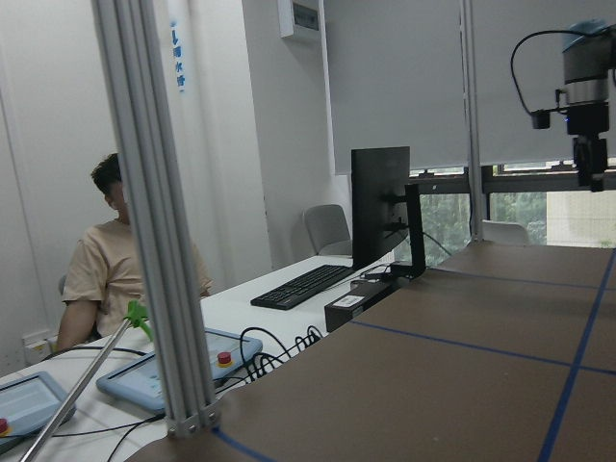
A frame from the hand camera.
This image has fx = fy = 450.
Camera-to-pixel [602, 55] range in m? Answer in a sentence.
That's 0.81 meters.

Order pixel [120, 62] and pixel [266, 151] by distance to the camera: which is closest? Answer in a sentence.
Pixel [120, 62] is the nearer one.

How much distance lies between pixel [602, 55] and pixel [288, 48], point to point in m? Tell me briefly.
Close to 2.10 meters.

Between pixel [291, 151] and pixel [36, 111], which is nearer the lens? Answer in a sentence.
It's pixel [36, 111].

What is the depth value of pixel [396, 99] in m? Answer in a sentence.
That's 2.83 meters.

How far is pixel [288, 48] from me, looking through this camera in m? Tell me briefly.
About 2.65 meters.

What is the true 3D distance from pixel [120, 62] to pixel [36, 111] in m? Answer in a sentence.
That's roughly 1.91 meters.

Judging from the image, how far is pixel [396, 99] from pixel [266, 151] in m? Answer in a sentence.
My estimate is 0.94 meters.

